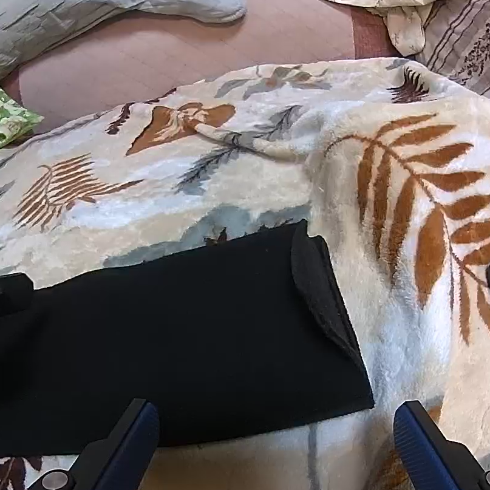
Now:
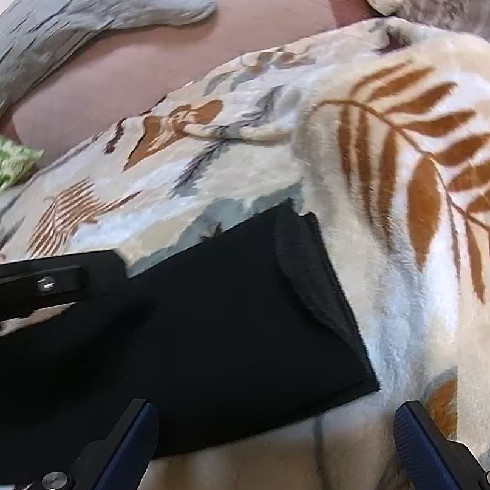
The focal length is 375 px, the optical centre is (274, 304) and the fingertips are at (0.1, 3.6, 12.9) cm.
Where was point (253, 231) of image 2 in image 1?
[266, 245]
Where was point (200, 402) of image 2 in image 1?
[203, 398]
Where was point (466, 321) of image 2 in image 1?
[453, 358]
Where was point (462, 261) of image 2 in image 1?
[455, 305]
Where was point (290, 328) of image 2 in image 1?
[299, 340]
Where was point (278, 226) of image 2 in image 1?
[294, 244]
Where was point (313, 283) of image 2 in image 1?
[324, 304]
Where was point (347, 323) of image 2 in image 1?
[351, 343]
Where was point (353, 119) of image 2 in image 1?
[376, 158]
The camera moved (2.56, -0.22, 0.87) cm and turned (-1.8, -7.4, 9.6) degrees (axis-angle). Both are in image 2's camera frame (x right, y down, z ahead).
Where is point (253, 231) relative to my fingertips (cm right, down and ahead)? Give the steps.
Match in image 1: (266, 245)
Lens distortion: small
Corrected for the turn = (266, 245) rotated by (1.8, 7.4, -9.6) degrees = (304, 231)
Parallax in x = 304 - 253 = 51 px
Pixels from centre = 304 - 274 = 30 px
Depth = (focal length * move right - pixels from centre * move ahead) / parallax = (375 * 2.56 - 30 * 0.87) / 51 = (960 - 26.1) / 51 = 933.9 / 51 = 18.3 cm
Right of the camera = (x - centre x) * depth / focal length = (253 - 274) * 18.3 / 375 = -1.0 cm
Down from the camera = (y - centre y) * depth / focal length = (231 - 304) * 18.3 / 375 = -3.6 cm
Offset = (right, down, depth) - fingertips = (-1.0, -3.6, 18.3) - (0.1, 3.6, 12.9) = (-1.1, -7.2, 5.4) cm
Between the fingers? no
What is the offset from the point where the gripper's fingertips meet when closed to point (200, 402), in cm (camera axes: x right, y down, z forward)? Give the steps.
Match in image 1: (203, 398)
Lens distortion: small
Corrected for the turn = (203, 398) rotated by (1.8, 7.4, -9.6) degrees = (268, 391)
Parallax in x = 268 - 200 = 68 px
Pixels from centre = 268 - 274 = -6 px
Depth = (focal length * move right - pixels from centre * move ahead) / parallax = (375 * 2.56 - (-6) * 0.87) / 68 = (960 - (-5.22)) / 68 = 965.22 / 68 = 14.2 cm
Right of the camera = (x - centre x) * depth / focal length = (200 - 274) * 14.2 / 375 = -2.8 cm
Down from the camera = (y - centre y) * depth / focal length = (402 - 304) * 14.2 / 375 = 3.7 cm
Offset = (right, down, depth) - fingertips = (-2.8, 3.7, 14.2) - (0.1, 3.6, 12.9) = (-2.9, 0.1, 1.3) cm
Between the fingers? maybe
